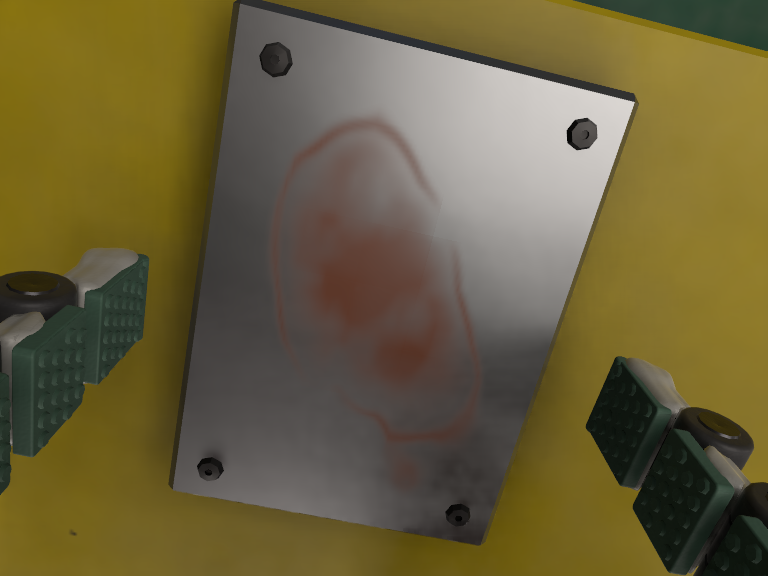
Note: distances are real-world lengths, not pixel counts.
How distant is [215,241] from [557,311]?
9.3 cm

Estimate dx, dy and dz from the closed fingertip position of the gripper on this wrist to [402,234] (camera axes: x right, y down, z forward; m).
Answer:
(0.006, -0.028, 0.004)

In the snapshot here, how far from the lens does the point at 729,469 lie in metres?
0.111

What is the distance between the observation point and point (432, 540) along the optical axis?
21.0cm

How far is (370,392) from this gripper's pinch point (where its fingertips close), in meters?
0.025

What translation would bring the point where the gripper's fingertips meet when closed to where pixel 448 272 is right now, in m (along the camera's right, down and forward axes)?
(0.018, -0.018, 0.008)

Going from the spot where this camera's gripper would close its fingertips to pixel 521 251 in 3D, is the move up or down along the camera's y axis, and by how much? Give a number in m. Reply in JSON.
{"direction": "up", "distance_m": 0.024}

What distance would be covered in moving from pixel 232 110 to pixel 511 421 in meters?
0.113

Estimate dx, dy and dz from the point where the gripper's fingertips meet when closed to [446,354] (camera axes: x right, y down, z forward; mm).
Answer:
(18, 4, 15)

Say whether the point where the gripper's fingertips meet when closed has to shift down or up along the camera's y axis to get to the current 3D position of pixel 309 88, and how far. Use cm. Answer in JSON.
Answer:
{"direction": "up", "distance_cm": 6.2}

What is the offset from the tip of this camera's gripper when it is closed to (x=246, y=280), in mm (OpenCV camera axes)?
(-36, -16, 8)

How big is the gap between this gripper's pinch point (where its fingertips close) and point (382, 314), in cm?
1.4

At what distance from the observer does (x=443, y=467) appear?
176 millimetres

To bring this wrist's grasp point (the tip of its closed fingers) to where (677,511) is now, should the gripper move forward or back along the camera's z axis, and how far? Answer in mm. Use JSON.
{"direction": "back", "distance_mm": 34}

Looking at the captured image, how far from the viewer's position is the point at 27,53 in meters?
0.157

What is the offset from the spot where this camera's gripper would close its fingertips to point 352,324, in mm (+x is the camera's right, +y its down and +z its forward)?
(-8, -4, 12)

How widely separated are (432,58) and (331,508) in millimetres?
131

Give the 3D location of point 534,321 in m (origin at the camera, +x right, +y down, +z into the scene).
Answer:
(0.041, 0.009, 0.162)

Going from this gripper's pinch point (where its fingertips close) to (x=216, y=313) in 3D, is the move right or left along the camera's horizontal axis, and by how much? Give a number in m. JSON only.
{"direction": "left", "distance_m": 0.044}

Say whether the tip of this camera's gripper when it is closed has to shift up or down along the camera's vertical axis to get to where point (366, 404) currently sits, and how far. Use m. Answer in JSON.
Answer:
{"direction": "down", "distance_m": 0.019}
